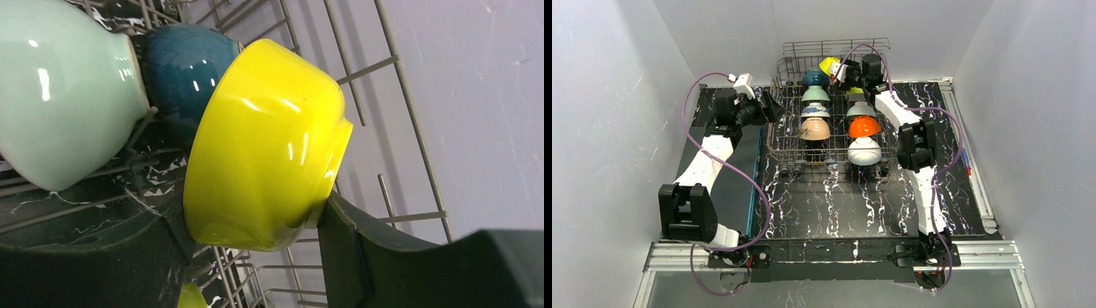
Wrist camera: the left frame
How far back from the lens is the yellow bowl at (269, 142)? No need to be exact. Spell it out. ten centimetres
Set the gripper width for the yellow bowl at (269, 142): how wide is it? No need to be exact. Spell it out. six centimetres
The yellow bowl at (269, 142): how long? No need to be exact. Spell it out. nine centimetres
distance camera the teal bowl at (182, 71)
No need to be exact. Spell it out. twenty-two centimetres
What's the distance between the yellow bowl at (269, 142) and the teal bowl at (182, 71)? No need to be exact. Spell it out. fourteen centimetres
